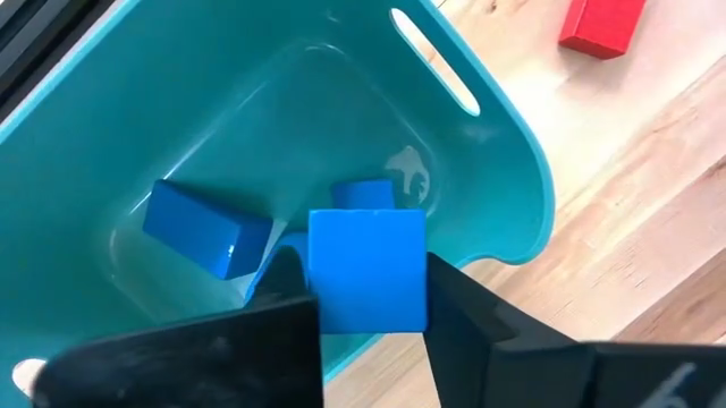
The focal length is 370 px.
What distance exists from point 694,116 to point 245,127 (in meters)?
0.241

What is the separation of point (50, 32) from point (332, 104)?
0.142m

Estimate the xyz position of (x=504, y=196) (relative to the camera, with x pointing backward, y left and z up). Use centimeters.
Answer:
(-14.3, -5.4, 0.4)

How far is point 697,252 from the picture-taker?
0.685 ft

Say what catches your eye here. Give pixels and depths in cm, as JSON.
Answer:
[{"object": "blue cube", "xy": [369, 266], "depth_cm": 8.9}]

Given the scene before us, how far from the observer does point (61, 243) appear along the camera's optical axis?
17.2 centimetres

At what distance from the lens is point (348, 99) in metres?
0.188

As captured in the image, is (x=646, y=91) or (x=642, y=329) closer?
(x=646, y=91)

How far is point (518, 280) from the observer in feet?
0.689

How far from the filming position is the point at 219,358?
0.041 m

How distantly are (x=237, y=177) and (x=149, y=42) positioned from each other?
0.081m

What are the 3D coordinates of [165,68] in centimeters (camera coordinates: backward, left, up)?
(-14.1, 7.8, 5.4)

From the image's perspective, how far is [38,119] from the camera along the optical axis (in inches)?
4.64

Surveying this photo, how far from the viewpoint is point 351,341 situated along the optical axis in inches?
6.51

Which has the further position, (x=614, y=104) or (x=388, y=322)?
(x=614, y=104)

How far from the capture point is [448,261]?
0.518 feet

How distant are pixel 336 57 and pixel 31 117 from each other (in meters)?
0.124

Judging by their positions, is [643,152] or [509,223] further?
[643,152]
